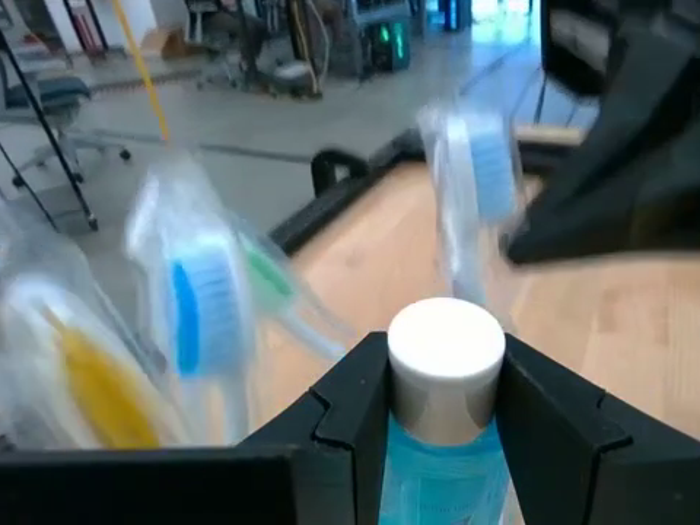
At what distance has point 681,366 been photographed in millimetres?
263

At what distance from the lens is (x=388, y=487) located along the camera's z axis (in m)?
0.097

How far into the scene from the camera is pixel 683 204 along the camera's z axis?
0.399 feet

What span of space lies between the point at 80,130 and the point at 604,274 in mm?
4026

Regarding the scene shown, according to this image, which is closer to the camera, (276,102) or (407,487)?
(407,487)

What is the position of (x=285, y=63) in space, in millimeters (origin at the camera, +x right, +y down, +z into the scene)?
(-584, -1828, 4421)

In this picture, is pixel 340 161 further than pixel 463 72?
No

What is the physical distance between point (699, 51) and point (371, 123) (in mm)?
3293

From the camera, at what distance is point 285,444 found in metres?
0.061

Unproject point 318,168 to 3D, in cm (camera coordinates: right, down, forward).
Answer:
(-3.4, -10.8, 54.9)

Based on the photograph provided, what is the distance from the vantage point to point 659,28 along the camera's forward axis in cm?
13.4

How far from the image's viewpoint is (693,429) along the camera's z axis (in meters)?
0.229

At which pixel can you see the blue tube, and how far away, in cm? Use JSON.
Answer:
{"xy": [442, 436], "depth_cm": 8.7}

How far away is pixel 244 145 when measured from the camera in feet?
10.572

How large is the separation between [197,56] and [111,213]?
135.77 inches

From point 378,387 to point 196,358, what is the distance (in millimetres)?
53

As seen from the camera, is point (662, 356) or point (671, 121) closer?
point (671, 121)

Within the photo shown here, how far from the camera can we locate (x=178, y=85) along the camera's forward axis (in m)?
4.896
